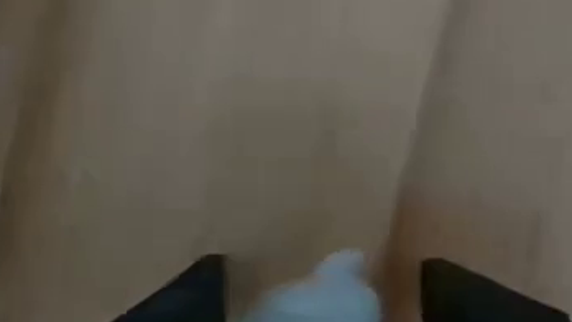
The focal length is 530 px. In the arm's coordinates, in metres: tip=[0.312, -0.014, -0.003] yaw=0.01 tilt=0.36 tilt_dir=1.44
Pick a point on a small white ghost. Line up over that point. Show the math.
Small white ghost: at (319, 314)
Where the gripper would land: (336, 283)
Gap right in the picture ≈ -0.003 m
Gap up in the picture ≈ -0.007 m
Picture right, in the arm's axes = (cos(yaw), sin(yaw)) = (cos(0.01), sin(0.01)) = (1.000, 0.010)
Picture up, in the arm's axes = (-sin(yaw), cos(yaw)) = (-0.010, 1.000)
Move = gap right · picture right + gap up · picture up = -0.003 · (1.000, 0.010) + (-0.007) · (-0.010, 1.000) = (-0.003, -0.007) m
Target = tip + move = (0.312, -0.014) + (-0.003, -0.007) = (0.309, -0.021) m
Length of the move = √((-0.003)² + (-0.007)²) = 0.008 m
Lined up to begin with (within 0.02 m)? 0.008 < 0.02, so yes
